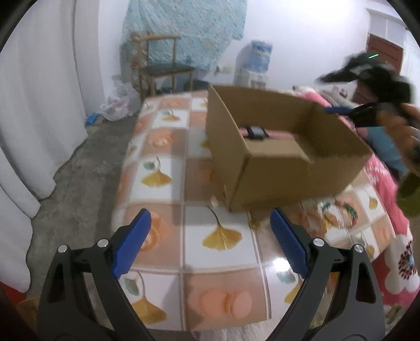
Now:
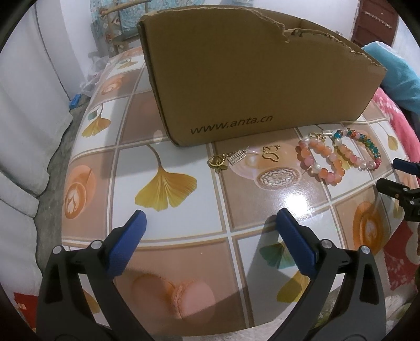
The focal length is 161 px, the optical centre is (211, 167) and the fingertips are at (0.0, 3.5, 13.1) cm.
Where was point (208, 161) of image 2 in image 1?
[248, 223]
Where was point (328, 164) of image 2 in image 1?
[317, 226]
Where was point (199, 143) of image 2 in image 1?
[242, 211]
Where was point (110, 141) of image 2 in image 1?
[176, 197]
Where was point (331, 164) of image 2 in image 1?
[319, 226]
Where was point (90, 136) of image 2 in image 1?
[154, 188]
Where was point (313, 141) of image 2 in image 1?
[309, 211]
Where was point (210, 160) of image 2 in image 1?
[250, 224]
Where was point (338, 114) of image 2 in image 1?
[330, 188]
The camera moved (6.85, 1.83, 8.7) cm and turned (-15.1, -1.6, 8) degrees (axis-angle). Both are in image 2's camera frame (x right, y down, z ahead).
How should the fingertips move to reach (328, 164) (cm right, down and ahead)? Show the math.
Match in image 1: (317, 226)
Lens distortion: too large to triangulate
Estimated depth: about 13.8 cm
Right of the camera: about 12.5 cm
Down from the camera: about -0.3 cm
From the fingertips = (right, down, depth) - fingertips = (12.5, -0.3, 13.8) - (0.0, 3.5, 13.1) = (12.5, -3.8, 0.7) cm
Is that point where the fingertips would close? no
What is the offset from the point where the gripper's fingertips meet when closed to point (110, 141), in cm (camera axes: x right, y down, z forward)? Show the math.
Match in image 1: (176, 197)
Lens distortion: too large to triangulate
Estimated depth: about 15.4 cm
Right of the camera: about -11.3 cm
Down from the camera: about -2.9 cm
From the fingertips = (right, down, depth) - fingertips = (-11.3, -2.9, 15.4) - (0.0, 3.5, 13.1) = (-11.3, -6.4, 2.3) cm
Is that point where the fingertips would close? no
